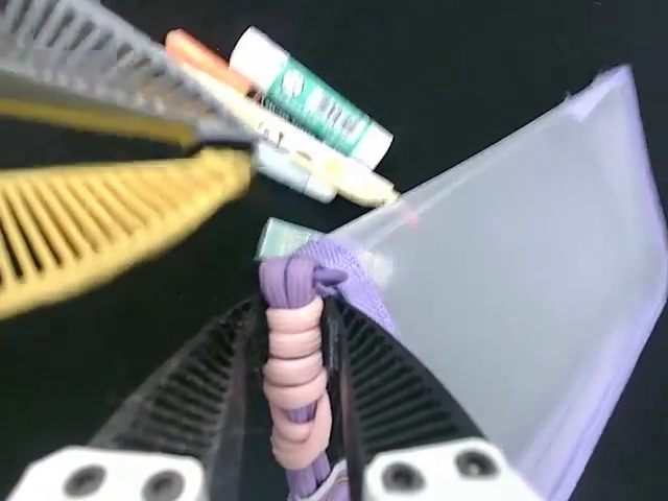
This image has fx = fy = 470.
less depth (point <239, 230> vs point <538, 242>):
point <239, 230>
point <237, 386> → point <642, 60> length:
0.320m
point <404, 119> z-depth:
0.238m
point <463, 222>-to-point <642, 60> depth gap:
0.060m
distance camera to point <237, 386>:
0.096m
